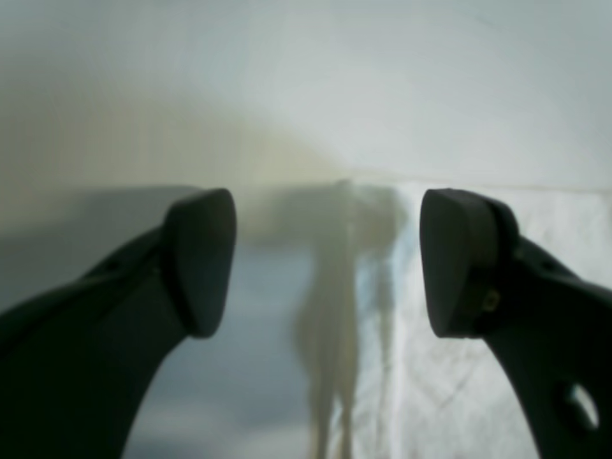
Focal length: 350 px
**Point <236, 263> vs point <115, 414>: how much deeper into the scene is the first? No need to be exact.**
2 inches

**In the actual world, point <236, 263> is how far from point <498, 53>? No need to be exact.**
5 inches

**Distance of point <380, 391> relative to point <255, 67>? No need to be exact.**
5 inches

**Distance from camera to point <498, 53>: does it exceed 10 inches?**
nope

